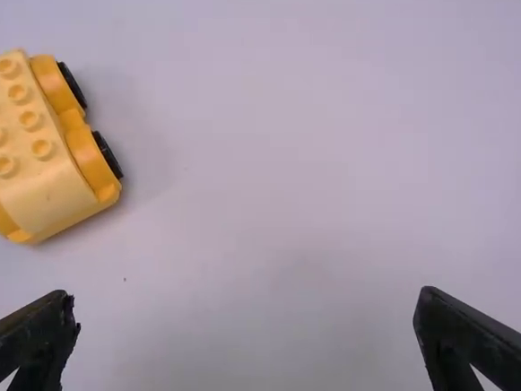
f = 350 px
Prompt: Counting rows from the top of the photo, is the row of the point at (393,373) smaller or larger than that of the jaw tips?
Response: The row number is larger for the point at (393,373).

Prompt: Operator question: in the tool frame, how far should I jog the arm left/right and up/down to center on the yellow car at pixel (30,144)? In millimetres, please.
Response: Go 89 millimetres left and 22 millimetres up.

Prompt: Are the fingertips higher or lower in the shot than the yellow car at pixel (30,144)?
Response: The fingertips are lower in the shot.

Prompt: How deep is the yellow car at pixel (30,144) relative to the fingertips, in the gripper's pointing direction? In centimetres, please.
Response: 6.7 centimetres.

